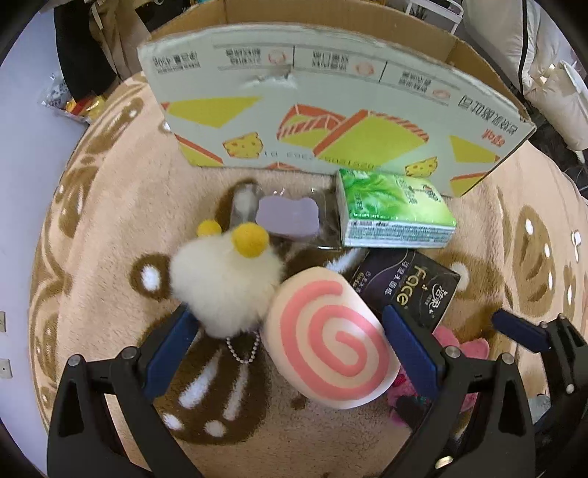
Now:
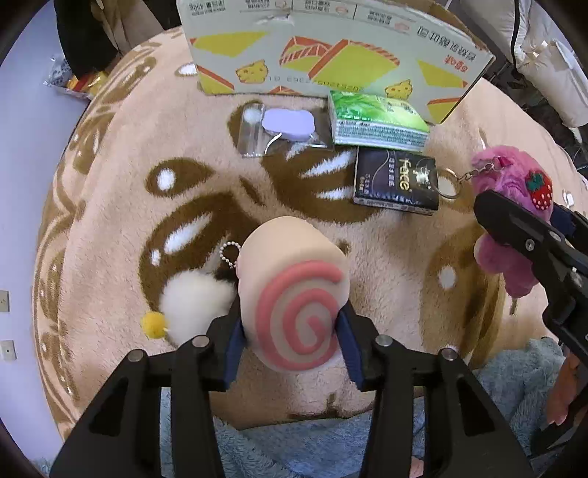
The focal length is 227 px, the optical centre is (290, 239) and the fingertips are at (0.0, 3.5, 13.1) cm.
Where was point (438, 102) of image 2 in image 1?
[463, 178]
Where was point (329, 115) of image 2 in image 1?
[337, 200]
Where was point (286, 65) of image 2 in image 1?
[286, 139]
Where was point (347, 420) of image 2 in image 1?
out of view
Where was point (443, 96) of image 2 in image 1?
[470, 172]
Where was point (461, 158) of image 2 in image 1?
[478, 235]
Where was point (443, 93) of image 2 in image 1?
[471, 169]
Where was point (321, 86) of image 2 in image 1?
[328, 163]
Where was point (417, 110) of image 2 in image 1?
[439, 190]
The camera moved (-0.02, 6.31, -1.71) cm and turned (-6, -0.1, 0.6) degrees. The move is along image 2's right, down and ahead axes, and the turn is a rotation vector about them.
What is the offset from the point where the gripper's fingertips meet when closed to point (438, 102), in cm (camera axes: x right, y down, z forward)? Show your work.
Match in image 1: (463, 178)
Lens distortion: too large to triangulate
Depth ≈ 14.9 cm
Right of the camera ≈ 13.8 cm
Down from the camera ≈ -12.8 cm
From the fingertips = (right, down, depth) - fingertips = (13.8, -12.8, 14.9) - (0.0, 3.5, 13.1) = (13.8, -16.3, 1.8) cm
Between the fingers? no
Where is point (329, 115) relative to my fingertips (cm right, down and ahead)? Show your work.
Match in image 1: (337, 200)
Lens distortion: too large to triangulate
Depth ≈ 16.8 cm
Right of the camera ≈ 3.3 cm
Down from the camera ≈ -10.4 cm
From the fingertips = (right, down, depth) - fingertips = (3.3, -10.4, 16.8) - (0.0, 3.5, 13.1) = (3.3, -13.9, 3.7) cm
Between the fingers? no
